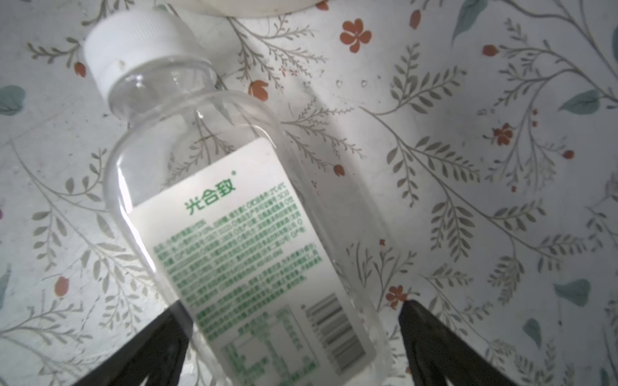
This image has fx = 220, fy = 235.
(1) Find: distance between gripper tips and the bottle near (220, 229). I need it in cm.
Solution: 5 centimetres
